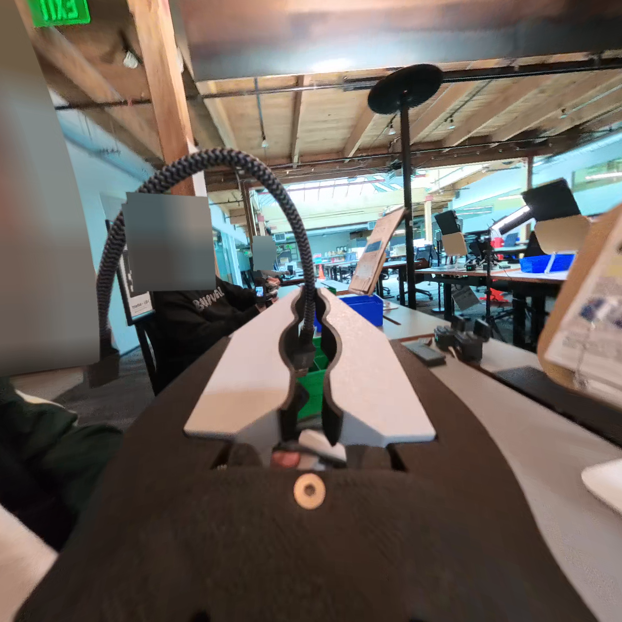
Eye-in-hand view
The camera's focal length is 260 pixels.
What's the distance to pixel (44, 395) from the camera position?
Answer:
Depth: 281.0 cm.
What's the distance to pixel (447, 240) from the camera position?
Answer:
Depth: 272.1 cm.
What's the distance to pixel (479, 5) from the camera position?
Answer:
Depth: 198.5 cm.
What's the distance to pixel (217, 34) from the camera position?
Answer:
Depth: 183.1 cm.
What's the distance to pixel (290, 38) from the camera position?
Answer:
Depth: 188.7 cm.
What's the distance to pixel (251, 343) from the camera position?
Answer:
Depth: 9.2 cm.
